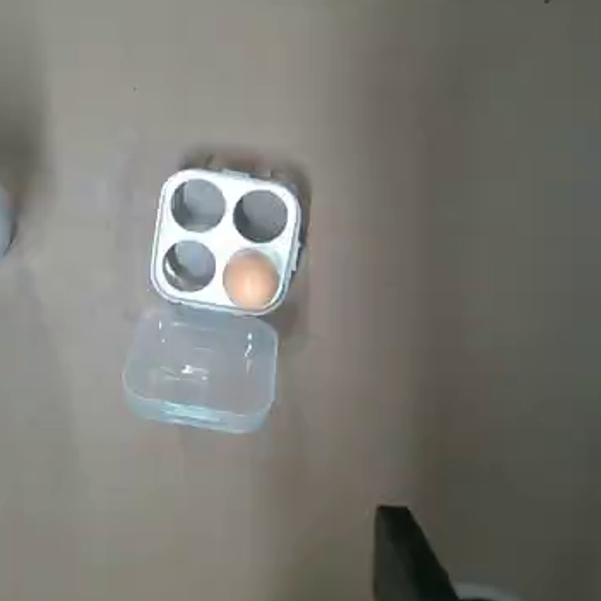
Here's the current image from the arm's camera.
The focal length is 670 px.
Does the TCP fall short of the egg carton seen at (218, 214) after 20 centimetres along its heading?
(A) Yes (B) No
(A)
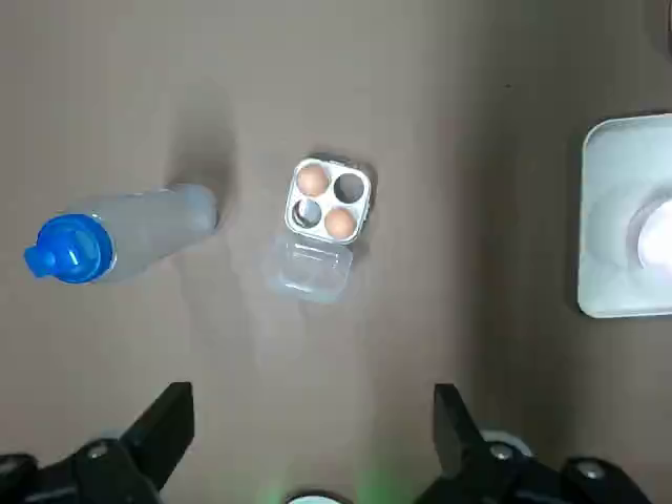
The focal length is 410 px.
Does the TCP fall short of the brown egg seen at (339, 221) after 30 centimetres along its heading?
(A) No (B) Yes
(B)
